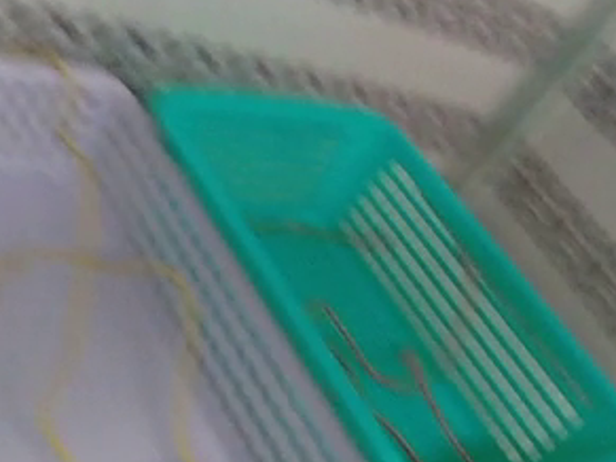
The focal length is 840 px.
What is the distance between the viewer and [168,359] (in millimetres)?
520

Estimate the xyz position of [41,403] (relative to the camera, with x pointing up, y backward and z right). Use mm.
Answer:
(-91, -451, -141)

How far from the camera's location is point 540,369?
2.034ft

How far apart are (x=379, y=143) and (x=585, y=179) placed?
266mm

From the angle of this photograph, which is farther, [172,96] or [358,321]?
[358,321]

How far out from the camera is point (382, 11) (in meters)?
0.698

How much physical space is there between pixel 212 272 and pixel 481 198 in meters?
0.512

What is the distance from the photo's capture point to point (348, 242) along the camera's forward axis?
2.372 ft

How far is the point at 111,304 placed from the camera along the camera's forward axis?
52.8 centimetres

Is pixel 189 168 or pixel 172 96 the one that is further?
pixel 172 96

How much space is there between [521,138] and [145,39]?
46.2 centimetres

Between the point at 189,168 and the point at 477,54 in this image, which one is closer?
the point at 189,168

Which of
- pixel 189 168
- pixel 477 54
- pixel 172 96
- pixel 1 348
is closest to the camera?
pixel 1 348

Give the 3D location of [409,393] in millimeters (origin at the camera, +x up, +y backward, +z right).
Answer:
(-121, -631, 77)

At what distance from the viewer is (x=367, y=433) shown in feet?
1.380

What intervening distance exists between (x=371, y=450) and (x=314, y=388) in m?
0.049

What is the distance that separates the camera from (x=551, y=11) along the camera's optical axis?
811 mm

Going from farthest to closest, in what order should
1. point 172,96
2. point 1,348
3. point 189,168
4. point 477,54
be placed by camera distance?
point 477,54
point 172,96
point 189,168
point 1,348

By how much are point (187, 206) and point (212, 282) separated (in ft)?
0.165

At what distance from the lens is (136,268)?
0.550m

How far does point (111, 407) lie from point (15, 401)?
5.3 cm

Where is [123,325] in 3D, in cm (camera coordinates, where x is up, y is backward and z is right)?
(-5.7, -52.1, -11.3)

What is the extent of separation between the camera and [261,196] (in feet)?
2.223
